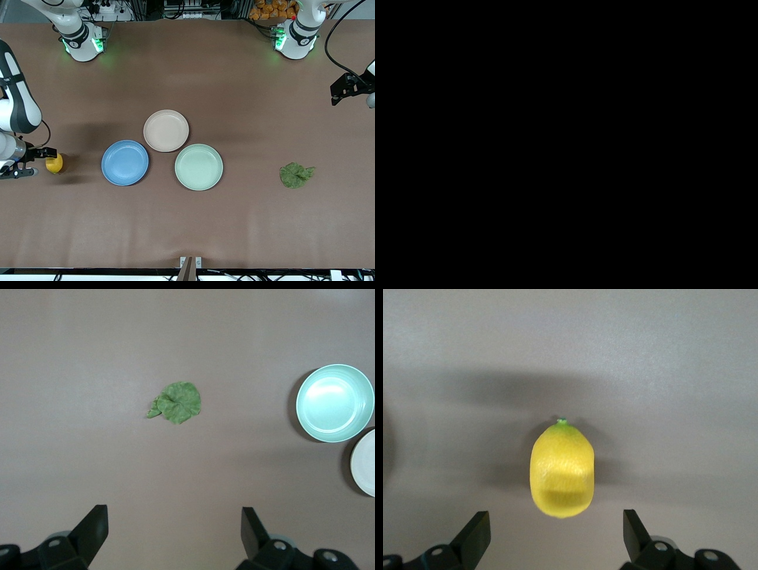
**Report the depth value at the yellow lemon at 562,470. (Unit: inches) Tell me briefly.**
Roughly 7.0 in from the viewpoint.

**Can you measure the yellow lemon at 562,470 to the surface at 524,403? (Unit: inches) Tell me briefly.**
About 3.3 in apart.

**camera to the surface at 405,348 distance pls
(Unit: inches) Tell me briefly.**
Approximately 8.5 in.

**Let me know the depth of the surface at 474,527. (Unit: inches) Tell me briefly.**
Somewhere near 4.9 in.

